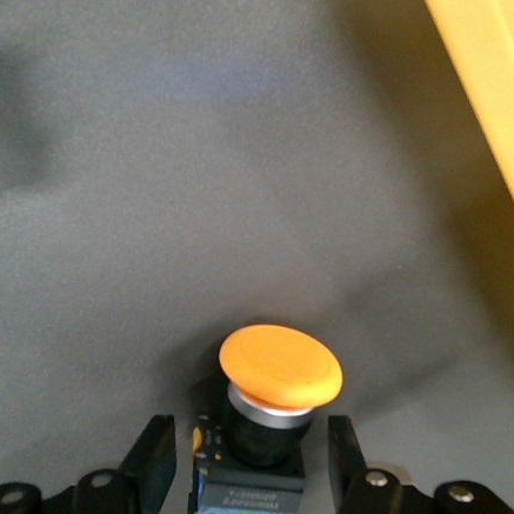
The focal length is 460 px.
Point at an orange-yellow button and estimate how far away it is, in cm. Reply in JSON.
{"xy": [276, 364], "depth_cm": 13.9}
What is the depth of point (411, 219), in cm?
15.1
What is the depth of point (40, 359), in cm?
15.3
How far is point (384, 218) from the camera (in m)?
0.150
